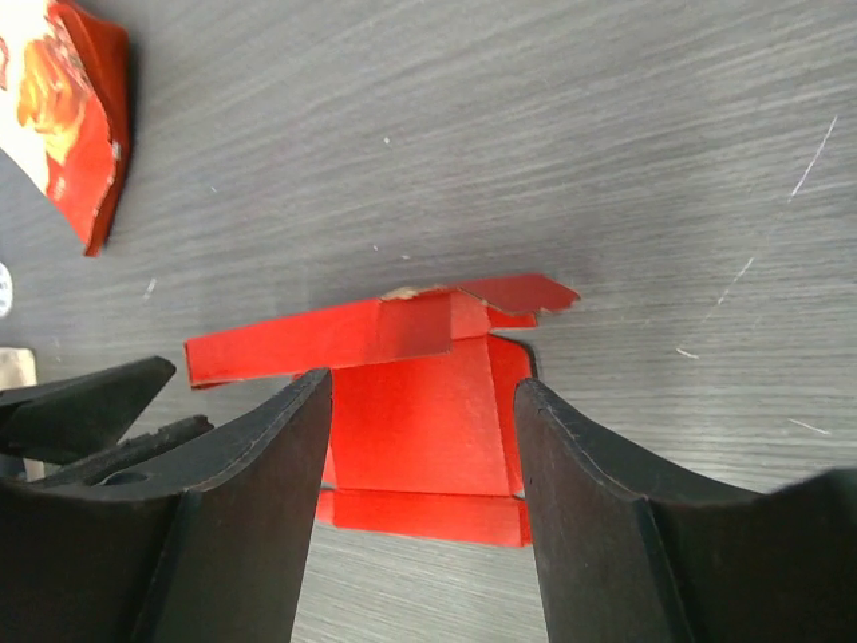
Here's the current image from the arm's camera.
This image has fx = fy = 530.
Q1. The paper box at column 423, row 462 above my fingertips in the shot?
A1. no

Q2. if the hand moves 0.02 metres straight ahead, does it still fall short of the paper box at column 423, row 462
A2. yes

